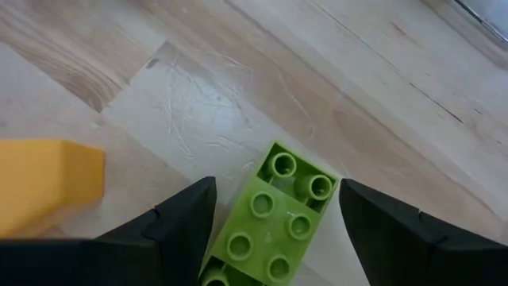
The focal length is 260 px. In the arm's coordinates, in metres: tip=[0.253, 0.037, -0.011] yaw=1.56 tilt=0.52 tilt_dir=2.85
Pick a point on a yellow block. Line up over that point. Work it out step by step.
Yellow block: at (51, 168)
Going straight down, the gripper lands at: (279, 187)
Error right in the image ≈ -0.074 m
Error up in the image ≈ 0.006 m
Image right, in the arm's axes = (cos(yaw), sin(yaw)) = (cos(1.56), sin(1.56)) = (0.011, 1.000)
Image up, in the arm's axes = (-sin(yaw), cos(yaw)) = (-1.000, 0.011)
Move = error right × image right + error up × image up = -0.074 × (0.011, 1.000) + 0.006 × (-1.000, 0.011) = (-0.007, -0.074) m
New position = tip + move = (0.253, 0.037) + (-0.007, -0.074) = (0.246, -0.037) m
Distance to move = √((-0.007)² + (-0.074)²) = 0.074 m
Already lined up (within 0.02 m)? 0.074 ≥ 0.02, so no
